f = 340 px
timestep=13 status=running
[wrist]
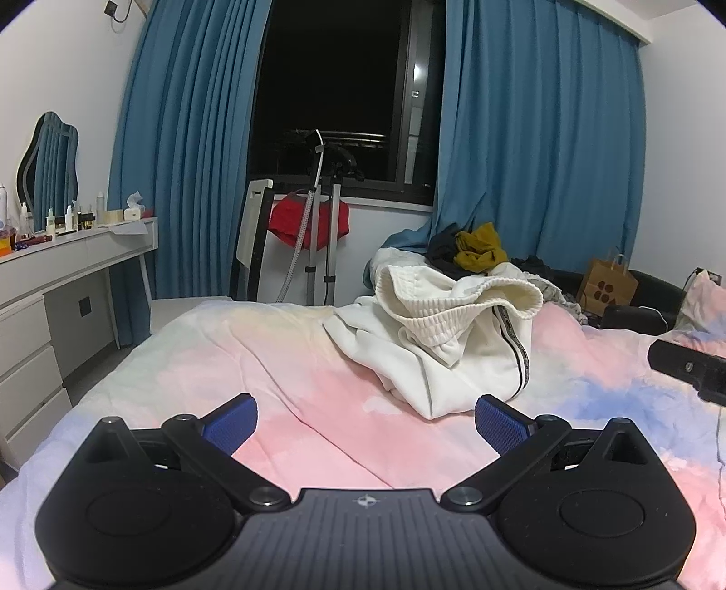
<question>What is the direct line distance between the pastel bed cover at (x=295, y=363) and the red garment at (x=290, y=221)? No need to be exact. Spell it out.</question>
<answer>one hundred seventeen centimetres</answer>
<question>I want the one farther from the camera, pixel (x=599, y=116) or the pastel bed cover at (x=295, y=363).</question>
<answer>pixel (x=599, y=116)</answer>
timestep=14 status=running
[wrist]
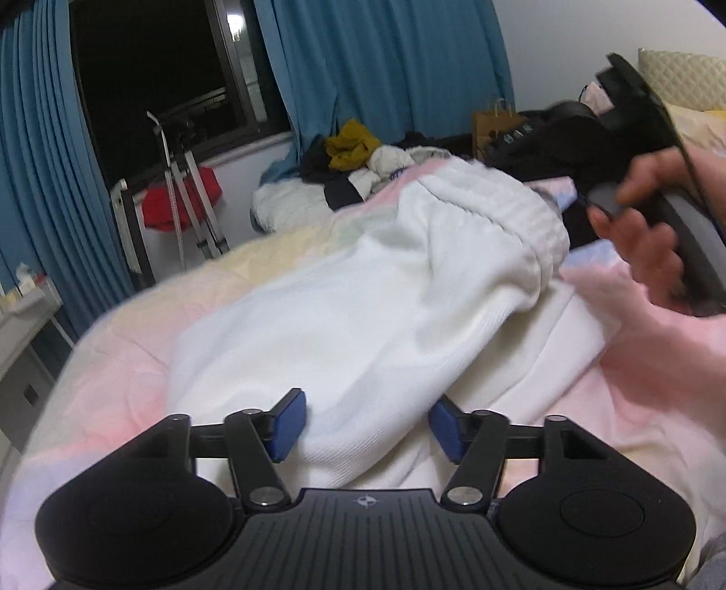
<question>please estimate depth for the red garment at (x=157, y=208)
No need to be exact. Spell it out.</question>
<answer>one hundred twenty-four centimetres</answer>
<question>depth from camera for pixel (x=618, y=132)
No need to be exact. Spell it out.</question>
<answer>thirteen centimetres</answer>
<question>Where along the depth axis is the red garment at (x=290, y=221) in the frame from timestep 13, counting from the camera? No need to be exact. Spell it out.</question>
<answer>one hundred fifty-five centimetres</answer>
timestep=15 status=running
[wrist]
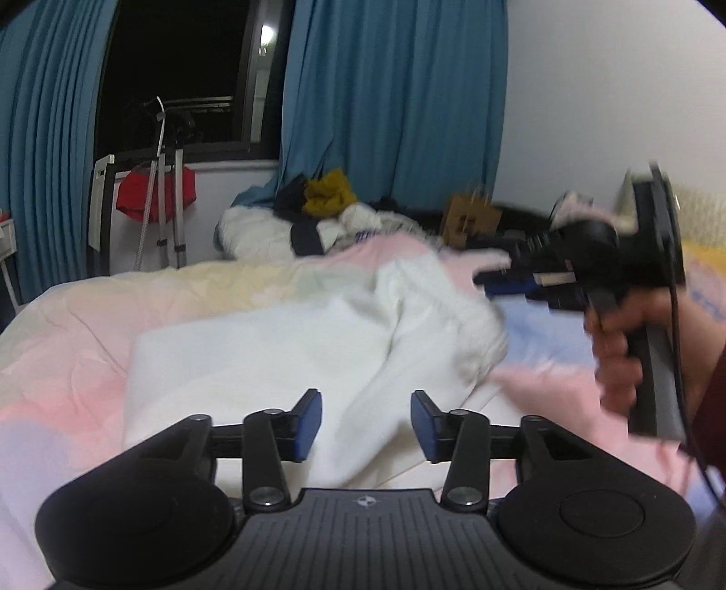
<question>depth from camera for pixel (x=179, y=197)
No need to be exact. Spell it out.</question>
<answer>one hundred nineteen centimetres</answer>
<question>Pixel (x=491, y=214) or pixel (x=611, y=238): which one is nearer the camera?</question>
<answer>pixel (x=611, y=238)</answer>
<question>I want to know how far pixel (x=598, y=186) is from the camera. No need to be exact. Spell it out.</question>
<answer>one hundred forty-three centimetres</answer>
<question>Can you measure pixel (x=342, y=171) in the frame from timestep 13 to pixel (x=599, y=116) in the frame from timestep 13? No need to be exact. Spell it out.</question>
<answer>one hundred seventy centimetres</answer>
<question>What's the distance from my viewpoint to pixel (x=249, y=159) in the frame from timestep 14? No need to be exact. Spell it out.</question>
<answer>one hundred forty-eight centimetres</answer>
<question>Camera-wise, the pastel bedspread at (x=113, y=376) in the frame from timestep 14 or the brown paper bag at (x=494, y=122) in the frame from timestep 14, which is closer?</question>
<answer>the pastel bedspread</answer>
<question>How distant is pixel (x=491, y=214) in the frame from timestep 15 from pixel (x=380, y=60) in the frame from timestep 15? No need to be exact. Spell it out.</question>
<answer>one hundred ten centimetres</answer>
